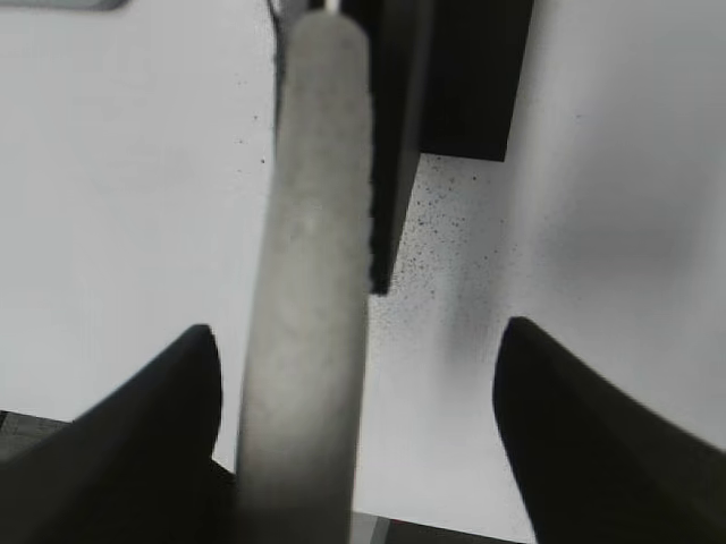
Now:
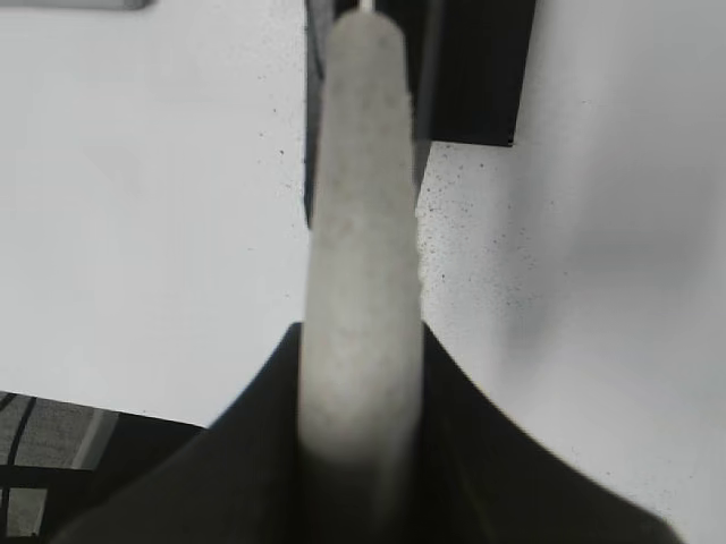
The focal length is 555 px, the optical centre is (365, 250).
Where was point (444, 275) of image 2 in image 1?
[433, 292]
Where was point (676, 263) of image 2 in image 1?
[673, 282]
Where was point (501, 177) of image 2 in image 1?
[494, 191]
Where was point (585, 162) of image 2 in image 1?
[582, 177]
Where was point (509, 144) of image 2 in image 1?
[502, 158]
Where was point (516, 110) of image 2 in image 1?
[510, 122]
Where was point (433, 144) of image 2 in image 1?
[423, 156]
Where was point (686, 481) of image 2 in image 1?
hidden
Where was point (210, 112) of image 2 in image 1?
[187, 118]
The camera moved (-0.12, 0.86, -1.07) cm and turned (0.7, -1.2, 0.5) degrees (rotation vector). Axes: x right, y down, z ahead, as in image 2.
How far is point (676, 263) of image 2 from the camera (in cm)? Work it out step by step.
In image 1: (673, 282)
Lens distortion: small
With the camera's turn undone = (673, 282) rotated by (-0.7, 1.2, -0.5) degrees = (689, 286)
Parallax in y = 286 - 263 = 23 px
Pixels from centre = 286 - 250 = 36 px
Depth = (focal length * move down - pixels from centre * move ahead) / parallax = (555 * 0.86 - 36 * (-1.07)) / 23 = (477.3 - (-38.52)) / 23 = 515.82 / 23 = 22.4 cm
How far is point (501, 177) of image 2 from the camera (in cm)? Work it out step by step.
In image 1: (494, 191)
Lens distortion: small
With the camera's turn undone = (494, 191) rotated by (-0.7, 1.2, -0.5) degrees = (506, 196)
Parallax in y = 196 - 177 = 19 px
Pixels from centre = 196 - 250 = -54 px
Depth = (focal length * move down - pixels from centre * move ahead) / parallax = (555 * 0.86 - (-54) * (-1.07)) / 19 = (477.3 - 57.78) / 19 = 419.52 / 19 = 22.1 cm
